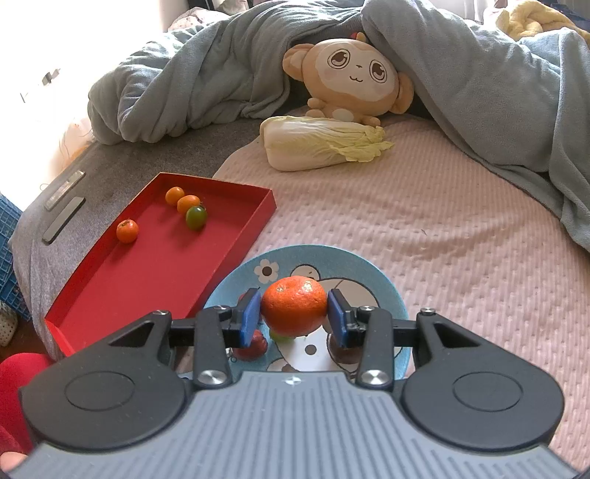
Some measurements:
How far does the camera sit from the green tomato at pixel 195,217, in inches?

About 14.2 inches.

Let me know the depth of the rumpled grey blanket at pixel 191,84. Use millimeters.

About 506 millimeters.

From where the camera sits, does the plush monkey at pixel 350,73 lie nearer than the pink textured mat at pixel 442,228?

Nope.

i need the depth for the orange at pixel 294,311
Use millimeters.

About 134 millimeters.

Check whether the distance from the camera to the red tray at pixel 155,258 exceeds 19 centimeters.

Yep.

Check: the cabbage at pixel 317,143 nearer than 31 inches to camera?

Yep.

